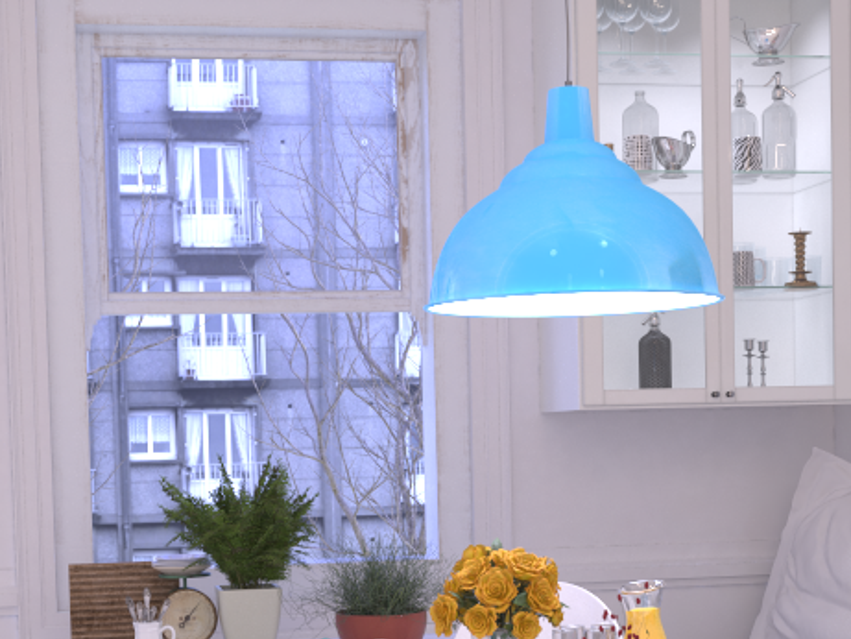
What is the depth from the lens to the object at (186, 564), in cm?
434.3
